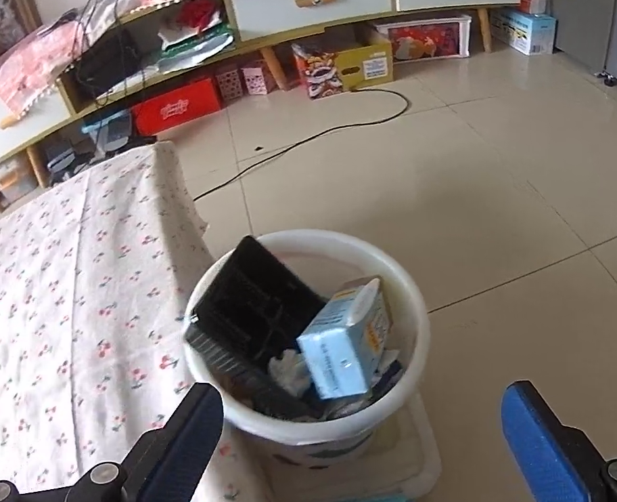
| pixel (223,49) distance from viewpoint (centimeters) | 106.6 |
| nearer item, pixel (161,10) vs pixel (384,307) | pixel (384,307) |
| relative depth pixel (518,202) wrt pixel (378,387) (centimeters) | 48.3 |
